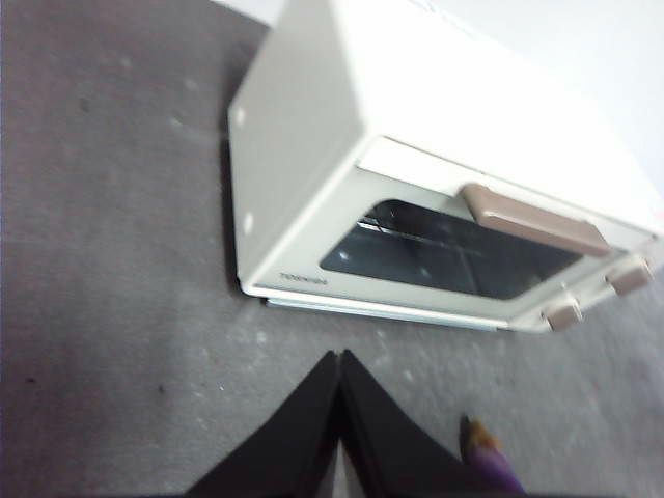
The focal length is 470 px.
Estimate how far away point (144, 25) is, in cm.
52.2
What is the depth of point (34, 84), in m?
0.396
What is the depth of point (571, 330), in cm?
63.8
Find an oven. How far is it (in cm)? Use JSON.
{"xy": [415, 156], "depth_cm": 25.6}
